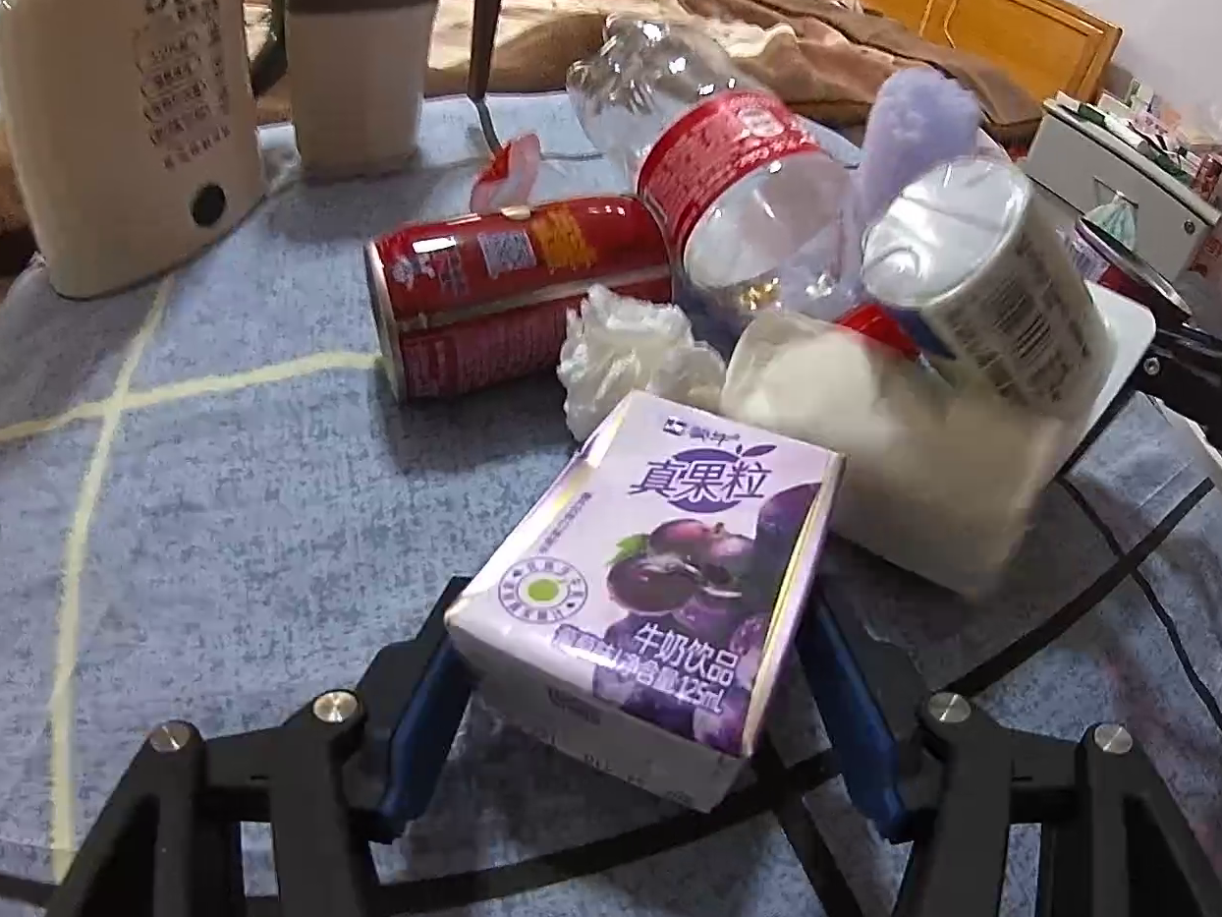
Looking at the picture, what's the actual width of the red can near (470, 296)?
4.7 cm

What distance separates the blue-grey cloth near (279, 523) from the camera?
13.7 cm

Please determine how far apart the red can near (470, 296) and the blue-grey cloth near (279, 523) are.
7.9 cm

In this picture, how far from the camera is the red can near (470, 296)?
15.2 cm

